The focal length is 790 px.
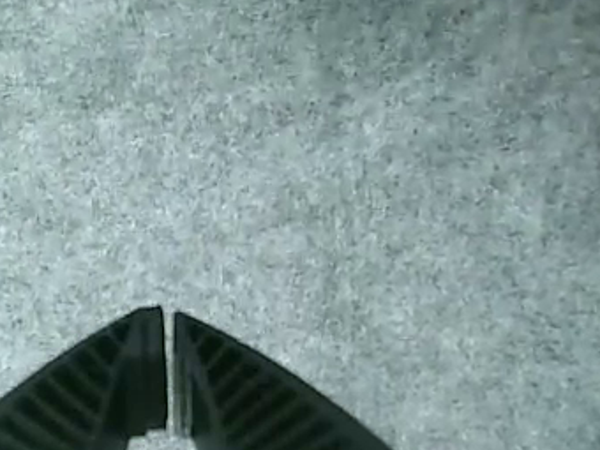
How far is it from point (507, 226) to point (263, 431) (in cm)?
12.7

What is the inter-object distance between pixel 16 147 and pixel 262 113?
2.66 inches

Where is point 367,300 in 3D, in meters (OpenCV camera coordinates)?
(0.018, 0.021, 0.222)

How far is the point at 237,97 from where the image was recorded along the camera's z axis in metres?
0.205

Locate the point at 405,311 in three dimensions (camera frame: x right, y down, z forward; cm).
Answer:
(2.8, 2.3, 22.2)

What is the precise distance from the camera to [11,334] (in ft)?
0.747

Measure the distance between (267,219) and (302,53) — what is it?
4.5 centimetres

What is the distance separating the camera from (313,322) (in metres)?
0.225

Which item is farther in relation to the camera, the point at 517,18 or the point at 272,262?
the point at 272,262

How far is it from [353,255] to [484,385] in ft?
0.168

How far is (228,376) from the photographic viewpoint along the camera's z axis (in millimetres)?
117

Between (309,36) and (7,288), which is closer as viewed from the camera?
(309,36)

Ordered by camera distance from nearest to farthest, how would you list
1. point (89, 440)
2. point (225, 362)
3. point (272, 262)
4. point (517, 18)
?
point (89, 440)
point (225, 362)
point (517, 18)
point (272, 262)

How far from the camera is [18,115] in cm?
20.7

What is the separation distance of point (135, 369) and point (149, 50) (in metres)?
0.107

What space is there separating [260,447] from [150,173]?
0.123 m

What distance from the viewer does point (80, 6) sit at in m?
0.198

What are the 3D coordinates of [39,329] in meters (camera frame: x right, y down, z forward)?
(-0.076, 0.030, 0.227)

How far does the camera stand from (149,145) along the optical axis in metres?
0.209

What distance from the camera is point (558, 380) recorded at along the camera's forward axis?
227mm

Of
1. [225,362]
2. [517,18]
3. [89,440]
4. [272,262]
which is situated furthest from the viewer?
[272,262]

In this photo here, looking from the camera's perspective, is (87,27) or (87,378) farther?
(87,27)

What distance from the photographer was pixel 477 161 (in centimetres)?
21.0
